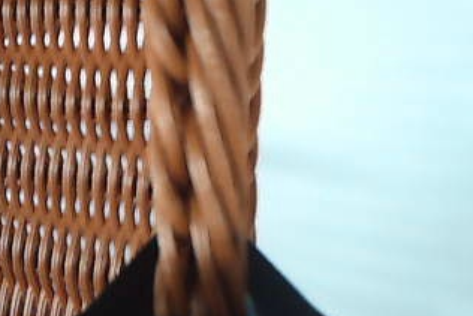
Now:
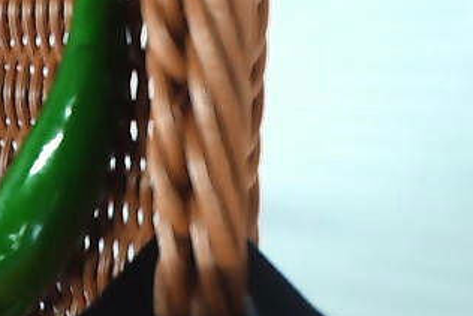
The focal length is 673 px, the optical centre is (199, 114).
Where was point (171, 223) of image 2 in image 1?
moved
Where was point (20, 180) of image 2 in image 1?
moved
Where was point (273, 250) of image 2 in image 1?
[368, 171]
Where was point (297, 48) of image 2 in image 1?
out of view
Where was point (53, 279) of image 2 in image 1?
moved
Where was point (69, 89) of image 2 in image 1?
moved
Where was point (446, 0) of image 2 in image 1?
out of view
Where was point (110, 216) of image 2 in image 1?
moved
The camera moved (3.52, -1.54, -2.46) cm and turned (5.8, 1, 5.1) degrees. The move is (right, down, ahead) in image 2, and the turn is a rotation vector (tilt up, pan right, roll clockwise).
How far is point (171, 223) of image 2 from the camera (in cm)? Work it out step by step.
In image 1: it moved, so can't triangulate
Depth ≈ 10.1 cm
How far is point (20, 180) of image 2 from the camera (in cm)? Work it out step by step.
In image 1: it moved, so can't triangulate
Depth ≈ 16.9 cm
